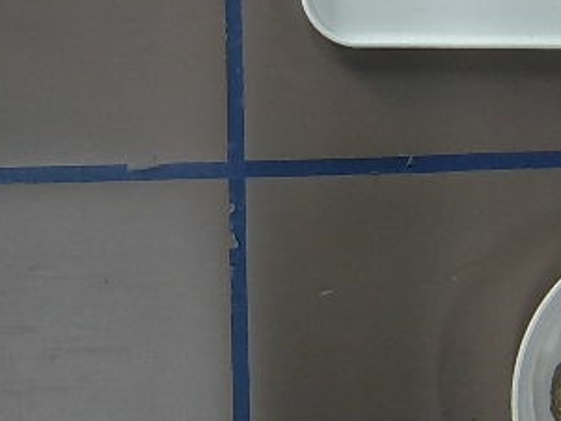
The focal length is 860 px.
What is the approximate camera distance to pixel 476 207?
20.35 inches

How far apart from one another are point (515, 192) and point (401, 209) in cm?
6.6

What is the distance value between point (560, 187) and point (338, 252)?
13.4cm

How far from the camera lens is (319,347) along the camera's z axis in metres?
0.515

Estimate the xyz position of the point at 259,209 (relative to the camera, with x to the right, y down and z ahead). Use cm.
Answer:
(-1.2, -0.1, 50.8)

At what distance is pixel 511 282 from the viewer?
52.1 centimetres

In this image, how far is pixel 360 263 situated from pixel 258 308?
0.216 ft

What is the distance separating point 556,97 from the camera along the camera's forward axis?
0.516 m

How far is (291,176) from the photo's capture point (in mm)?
508

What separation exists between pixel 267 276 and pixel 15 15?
213mm

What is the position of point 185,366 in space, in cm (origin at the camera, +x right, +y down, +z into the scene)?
(-5.7, 9.3, 51.1)

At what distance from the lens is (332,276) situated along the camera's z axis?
1.685 ft

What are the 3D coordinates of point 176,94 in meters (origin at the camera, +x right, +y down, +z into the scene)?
(-0.061, -0.068, 0.501)

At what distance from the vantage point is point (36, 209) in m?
0.499

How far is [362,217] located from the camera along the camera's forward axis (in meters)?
0.513

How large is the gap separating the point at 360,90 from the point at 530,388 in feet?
0.645

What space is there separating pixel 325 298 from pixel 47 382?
173 mm

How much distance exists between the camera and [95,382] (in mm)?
508
